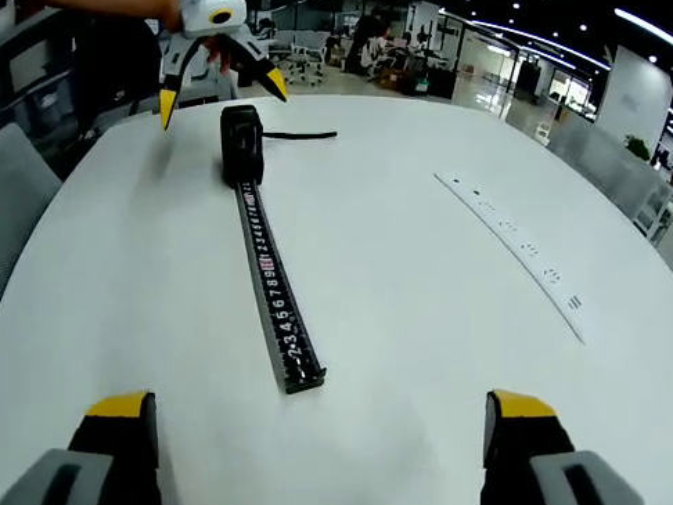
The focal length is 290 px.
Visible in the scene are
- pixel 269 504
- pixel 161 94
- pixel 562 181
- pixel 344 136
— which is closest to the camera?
pixel 269 504

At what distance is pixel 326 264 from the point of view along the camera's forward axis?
0.823 feet

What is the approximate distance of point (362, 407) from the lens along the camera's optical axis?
166 mm

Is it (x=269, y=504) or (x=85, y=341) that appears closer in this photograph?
(x=269, y=504)

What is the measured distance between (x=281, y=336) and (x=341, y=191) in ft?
0.673

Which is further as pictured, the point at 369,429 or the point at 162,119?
the point at 162,119

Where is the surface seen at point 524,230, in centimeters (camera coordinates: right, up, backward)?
(25.2, 3.1, -33.5)

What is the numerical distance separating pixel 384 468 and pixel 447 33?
6.250 metres

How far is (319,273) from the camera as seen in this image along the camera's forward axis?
24.3cm

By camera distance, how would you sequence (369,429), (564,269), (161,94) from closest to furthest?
(369,429) → (161,94) → (564,269)

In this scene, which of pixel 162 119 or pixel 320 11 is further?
pixel 320 11

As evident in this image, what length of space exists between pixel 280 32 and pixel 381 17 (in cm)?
189.1

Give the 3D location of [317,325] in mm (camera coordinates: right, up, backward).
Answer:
(-13, -53, -206)

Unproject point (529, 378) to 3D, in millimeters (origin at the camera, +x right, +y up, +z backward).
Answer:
(159, -101, -185)

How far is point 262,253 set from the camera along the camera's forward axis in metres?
0.233

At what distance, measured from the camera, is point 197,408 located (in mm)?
149

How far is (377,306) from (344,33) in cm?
601.4

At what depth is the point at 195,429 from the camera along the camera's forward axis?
0.456 ft

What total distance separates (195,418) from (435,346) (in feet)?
0.569

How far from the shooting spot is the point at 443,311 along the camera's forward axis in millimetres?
227

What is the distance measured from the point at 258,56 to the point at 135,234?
0.269 meters

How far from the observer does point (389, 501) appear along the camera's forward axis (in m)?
0.121

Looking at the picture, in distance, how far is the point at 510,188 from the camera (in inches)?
16.56
